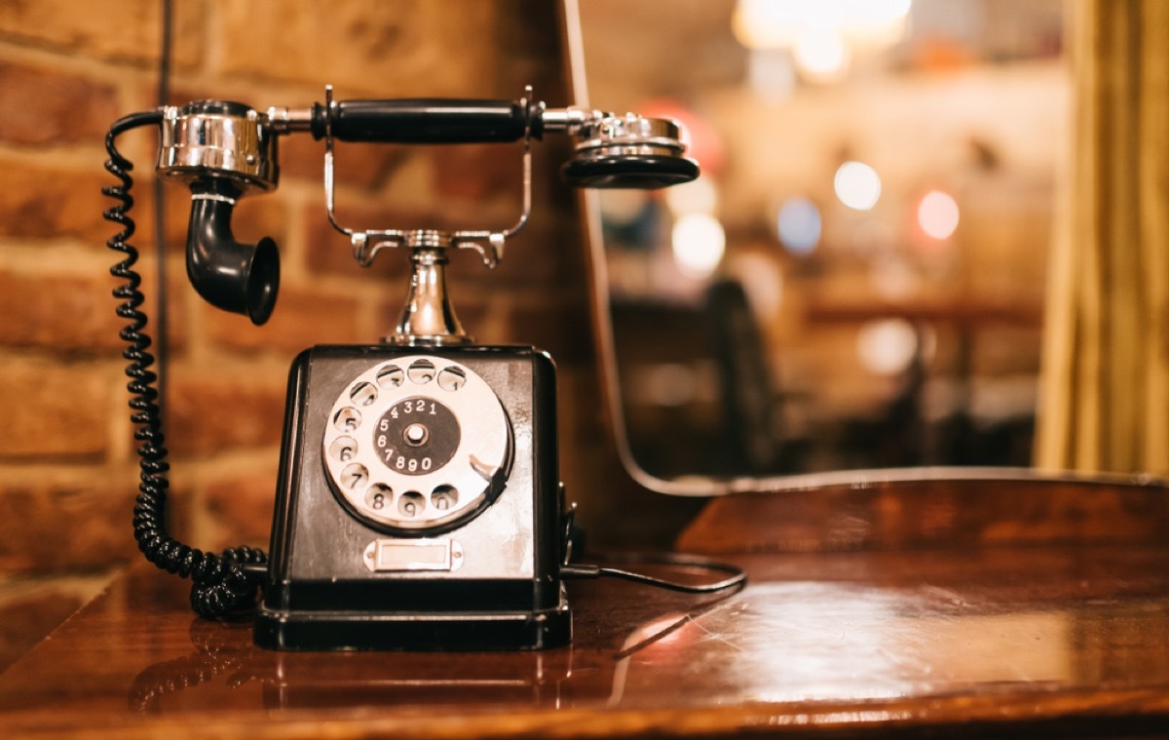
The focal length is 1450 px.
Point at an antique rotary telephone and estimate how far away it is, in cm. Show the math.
Position in the image: (390, 411)
Endpoints: (328, 88), (413, 645)
Span in the image = √((413 - 328)² + (645 - 88)²) = 563 px
Physical span ≈ 23.5 cm
Depth = focal length × physical span / span in the image = 1450 × 23.5 / 563 = 60.5 cm
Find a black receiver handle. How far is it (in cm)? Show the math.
Position in the image: (427, 122)
Endpoints: (312, 122), (539, 122)
Span in the image = 539 - 312 = 227 px
Physical span ≈ 10.4 cm
Depth = focal length × physical span / span in the image = 1450 × 10.4 / 227 = 66.4 cm
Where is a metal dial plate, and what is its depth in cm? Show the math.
Position in the image: (416, 444)
Endpoints: (322, 453), (509, 432)
Span in the image = √((509 - 322)² + (453 - 432)²) = 188 px
Physical span ≈ 7.8 cm
Depth = focal length × physical span / span in the image = 1450 × 7.8 / 188 = 60.2 cm
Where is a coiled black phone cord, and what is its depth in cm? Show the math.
Position in the image: (151, 501)
Endpoints: (105, 136), (204, 613)
Span in the image = √((204 - 105)² + (613 - 136)²) = 487 px
Physical span ≈ 22.1 cm
Depth = focal length × physical span / span in the image = 1450 × 22.1 / 487 = 65.8 cm
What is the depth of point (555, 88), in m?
0.94
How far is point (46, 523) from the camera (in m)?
0.77
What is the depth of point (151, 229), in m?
0.80
